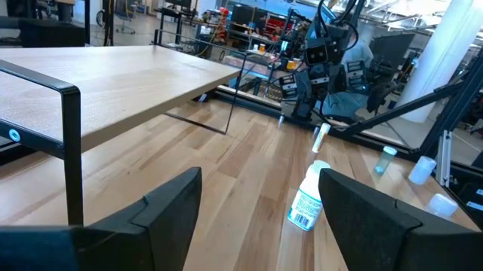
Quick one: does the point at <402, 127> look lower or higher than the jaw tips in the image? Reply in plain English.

In the image, the point at <402, 127> appears higher than the jaw tips.

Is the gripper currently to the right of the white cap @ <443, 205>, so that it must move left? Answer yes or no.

no

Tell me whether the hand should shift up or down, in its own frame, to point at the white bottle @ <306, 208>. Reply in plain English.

In the gripper frame, pointing straight at the white bottle @ <306, 208> requires the gripper to move down.

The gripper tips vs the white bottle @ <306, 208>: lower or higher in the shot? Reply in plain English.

The gripper tips are higher in the shot.

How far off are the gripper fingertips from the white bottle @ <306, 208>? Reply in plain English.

Straight-line range from the fingertips to the white bottle @ <306, 208>: 0.246 meters.

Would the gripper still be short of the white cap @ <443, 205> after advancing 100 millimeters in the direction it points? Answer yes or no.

yes

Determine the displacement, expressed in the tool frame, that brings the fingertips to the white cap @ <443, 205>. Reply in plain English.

The hand-frame displacement from the fingertips to the white cap @ <443, 205> is 0.302 meters to the right, 0.174 meters down and 0.223 meters forward.

